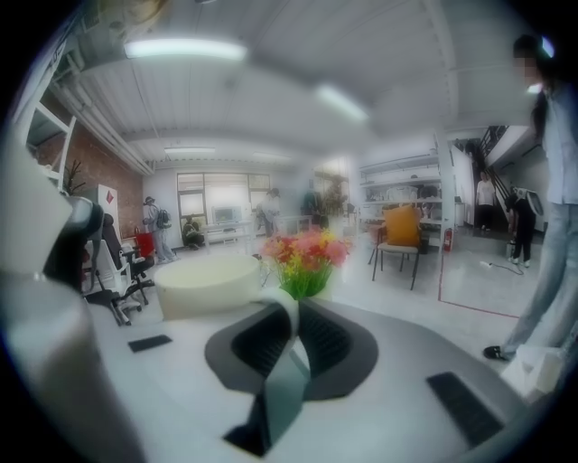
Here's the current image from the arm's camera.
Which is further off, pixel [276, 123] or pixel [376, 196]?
Pixel [376, 196] is farther.
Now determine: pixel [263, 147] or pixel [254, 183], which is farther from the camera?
Looks like pixel [254, 183].
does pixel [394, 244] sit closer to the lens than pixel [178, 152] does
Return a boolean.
true
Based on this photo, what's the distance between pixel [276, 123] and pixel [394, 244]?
Looks like 3.26 m.
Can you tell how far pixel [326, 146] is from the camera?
It's about 3.87 m away.
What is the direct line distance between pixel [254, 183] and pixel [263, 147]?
That's roughly 1.73 m.
